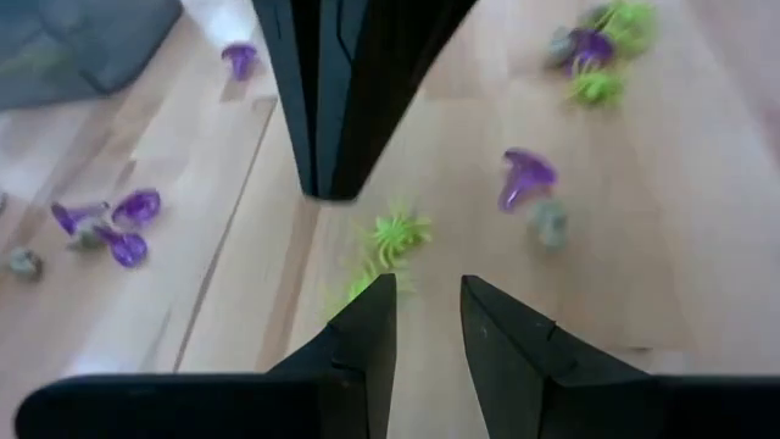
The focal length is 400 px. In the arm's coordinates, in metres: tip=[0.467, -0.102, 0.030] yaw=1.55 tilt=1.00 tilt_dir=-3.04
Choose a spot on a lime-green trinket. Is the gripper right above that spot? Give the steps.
Lime-green trinket: pixel (396, 234)
Where the gripper would land: (440, 335)
Gap right in the picture ≈ -0.015 m
Gap up in the picture ≈ 0.042 m
Picture right, in the arm's axes = (cos(yaw), sin(yaw)) = (cos(1.55), sin(1.55)) = (0.021, 1.000)
Picture up, in the arm's axes = (-sin(yaw), cos(yaw)) = (-1.000, 0.021)
Move = gap right × picture right + gap up × picture up = -0.015 × (0.021, 1.000) + 0.042 × (-1.000, 0.021) = (-0.042, -0.014) m
Goal = tip + move = (0.467, -0.102) + (-0.042, -0.014) = (0.425, -0.116) m
Length of the move = √((-0.042)² + (-0.014)²) = 0.044 m
Lined up (within 0.02 m)? 0.044 ≥ 0.02, so no
